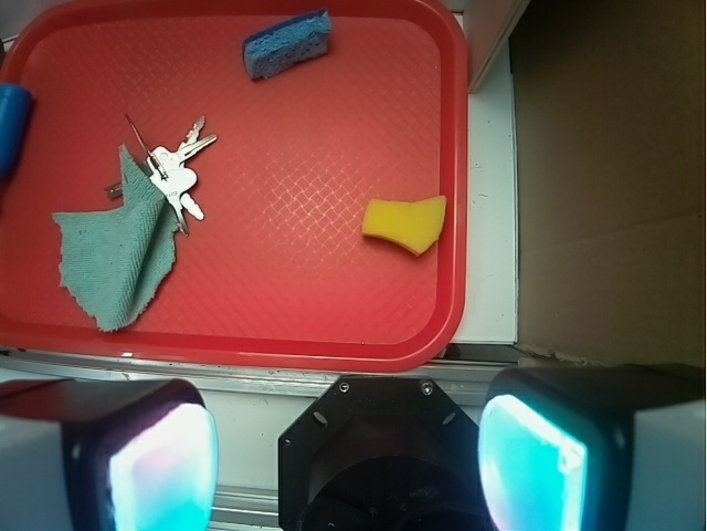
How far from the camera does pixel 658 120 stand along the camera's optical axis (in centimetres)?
15.5

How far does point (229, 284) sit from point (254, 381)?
0.08 meters

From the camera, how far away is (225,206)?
0.30 meters

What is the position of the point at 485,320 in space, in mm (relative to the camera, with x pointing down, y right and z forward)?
(40, 122, 294)

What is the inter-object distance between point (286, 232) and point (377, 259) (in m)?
0.08

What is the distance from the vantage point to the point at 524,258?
28.7 centimetres

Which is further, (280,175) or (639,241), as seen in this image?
(280,175)

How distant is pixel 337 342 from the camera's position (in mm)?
296

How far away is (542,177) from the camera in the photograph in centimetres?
26.1

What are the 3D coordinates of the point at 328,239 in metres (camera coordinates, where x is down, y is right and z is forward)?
(-0.026, -0.006, 0.300)

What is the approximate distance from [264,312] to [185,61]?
0.23 metres

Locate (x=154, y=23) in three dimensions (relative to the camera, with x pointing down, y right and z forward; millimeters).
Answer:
(-229, -168, 317)

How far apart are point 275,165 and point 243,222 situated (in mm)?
55

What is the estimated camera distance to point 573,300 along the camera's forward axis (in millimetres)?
228

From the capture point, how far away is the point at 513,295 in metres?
0.29

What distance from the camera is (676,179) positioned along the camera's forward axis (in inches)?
5.82

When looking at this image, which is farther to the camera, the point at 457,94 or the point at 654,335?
the point at 457,94

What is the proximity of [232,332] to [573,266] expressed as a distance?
0.26m

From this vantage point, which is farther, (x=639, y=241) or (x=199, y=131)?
(x=199, y=131)

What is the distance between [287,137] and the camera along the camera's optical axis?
1.000 ft

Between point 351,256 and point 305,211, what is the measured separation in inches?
2.08
